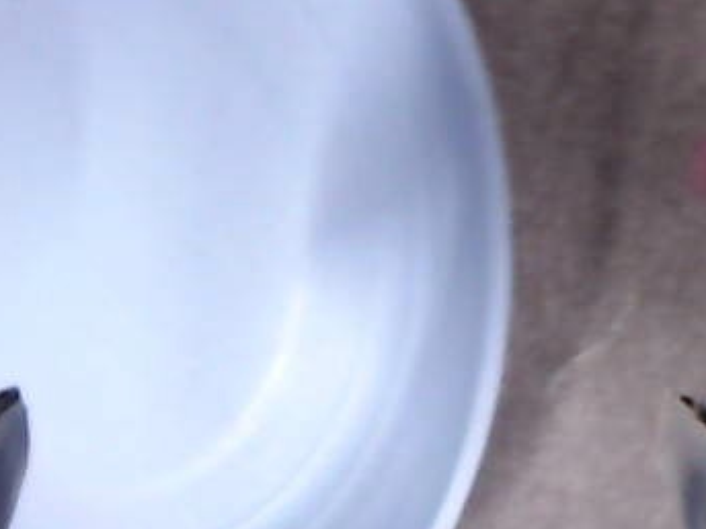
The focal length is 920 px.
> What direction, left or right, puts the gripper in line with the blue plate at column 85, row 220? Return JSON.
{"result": "left"}
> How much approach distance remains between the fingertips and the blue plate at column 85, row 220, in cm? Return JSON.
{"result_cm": 7.2}
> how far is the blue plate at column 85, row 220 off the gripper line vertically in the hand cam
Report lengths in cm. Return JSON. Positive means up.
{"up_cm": 0.4}
